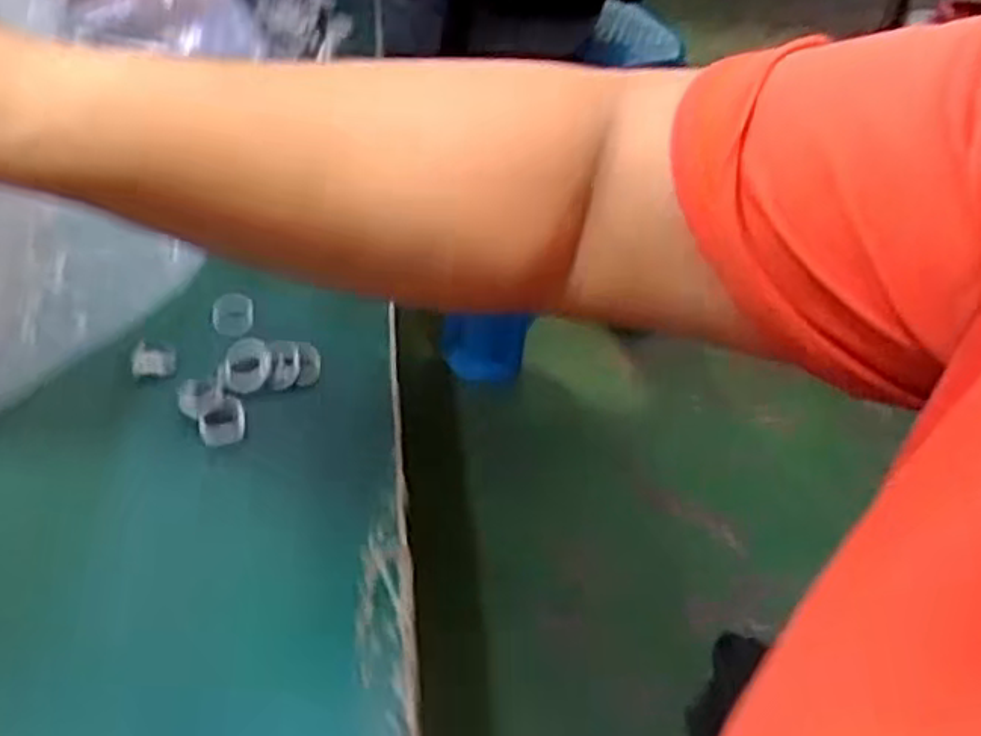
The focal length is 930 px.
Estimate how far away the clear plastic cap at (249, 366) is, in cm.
44.5
